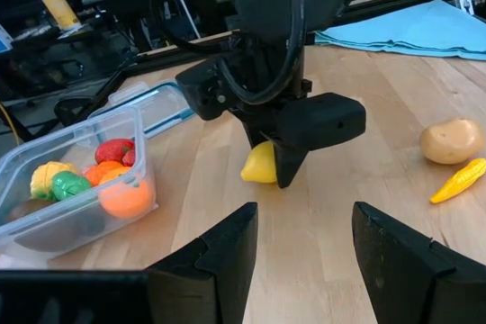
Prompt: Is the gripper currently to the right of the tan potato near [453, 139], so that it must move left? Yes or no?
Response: no

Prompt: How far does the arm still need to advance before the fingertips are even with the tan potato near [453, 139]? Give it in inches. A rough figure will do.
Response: 6 in

